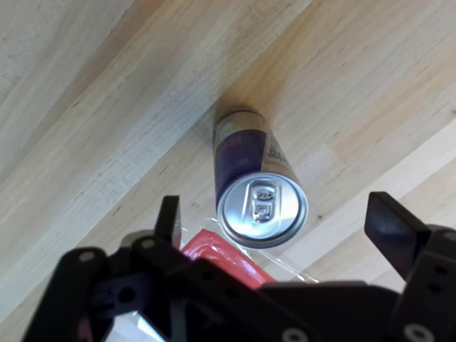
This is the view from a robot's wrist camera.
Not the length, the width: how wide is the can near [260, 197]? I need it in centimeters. The width across the can near [260, 197] works out to 4.8 cm.
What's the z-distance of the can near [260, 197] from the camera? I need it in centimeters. The estimated depth of the can near [260, 197] from the camera is 19.5 cm.
